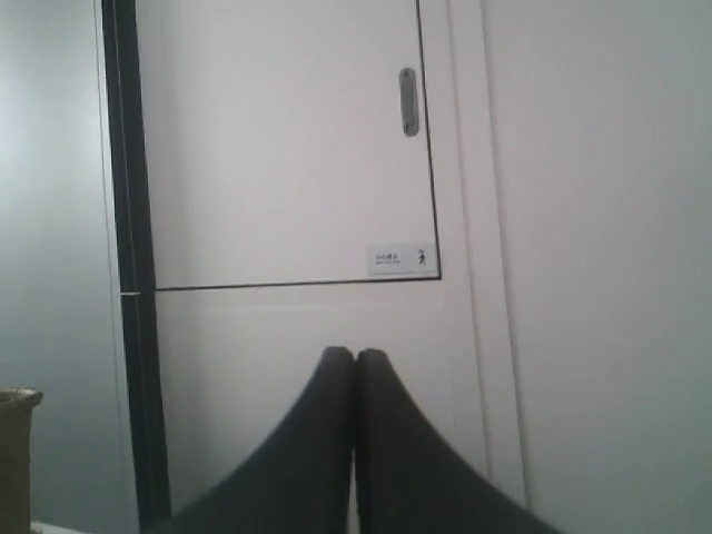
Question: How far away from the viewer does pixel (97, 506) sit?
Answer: It's 1.36 m away.

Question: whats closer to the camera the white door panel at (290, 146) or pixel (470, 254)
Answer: I'd say pixel (470, 254).

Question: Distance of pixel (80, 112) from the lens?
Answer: Around 1.34 m.

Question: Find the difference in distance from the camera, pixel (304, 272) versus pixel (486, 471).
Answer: Pixel (304, 272) is 0.18 m farther back.

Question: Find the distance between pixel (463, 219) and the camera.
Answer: Somewhere near 1.10 m.

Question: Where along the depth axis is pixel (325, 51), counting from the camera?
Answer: 1.23 m.

